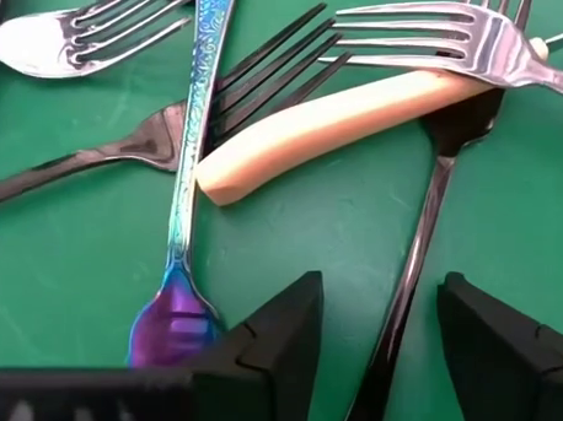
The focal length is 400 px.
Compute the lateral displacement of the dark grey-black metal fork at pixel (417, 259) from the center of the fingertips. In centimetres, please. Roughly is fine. 1 right
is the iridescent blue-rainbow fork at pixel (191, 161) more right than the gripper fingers No.
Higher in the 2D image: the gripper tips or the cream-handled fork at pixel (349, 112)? The cream-handled fork at pixel (349, 112).
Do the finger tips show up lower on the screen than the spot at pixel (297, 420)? No.
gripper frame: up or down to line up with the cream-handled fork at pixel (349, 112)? up
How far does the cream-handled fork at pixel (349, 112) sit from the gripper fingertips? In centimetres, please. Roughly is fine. 5
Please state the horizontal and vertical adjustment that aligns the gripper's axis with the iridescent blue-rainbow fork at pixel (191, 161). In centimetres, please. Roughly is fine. 5 left; 3 up
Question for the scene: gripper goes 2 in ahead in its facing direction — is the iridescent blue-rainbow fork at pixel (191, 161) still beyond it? No.
